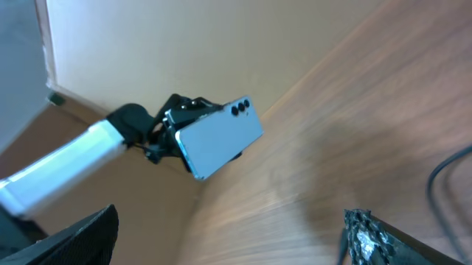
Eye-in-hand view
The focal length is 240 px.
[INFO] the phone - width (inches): 2.7
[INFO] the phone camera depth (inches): 12.7
